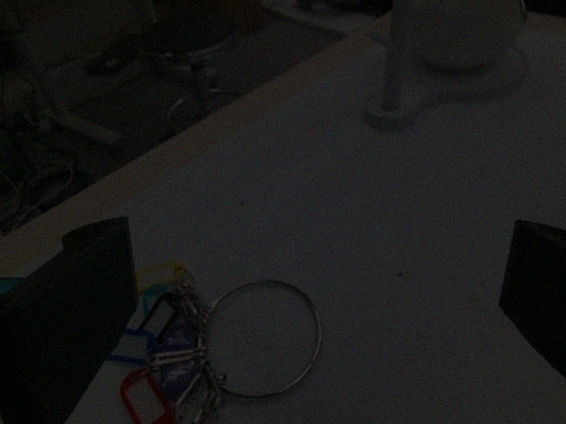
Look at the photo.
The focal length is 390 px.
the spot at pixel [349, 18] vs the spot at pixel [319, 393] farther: The spot at pixel [349, 18]
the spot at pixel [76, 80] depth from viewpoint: 2.049m
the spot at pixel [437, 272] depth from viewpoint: 0.291m
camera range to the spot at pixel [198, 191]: 0.378m
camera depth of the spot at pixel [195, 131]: 0.486m
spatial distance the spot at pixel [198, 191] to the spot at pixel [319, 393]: 0.220m
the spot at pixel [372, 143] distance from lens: 0.408m
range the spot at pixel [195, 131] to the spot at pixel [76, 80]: 1.954m
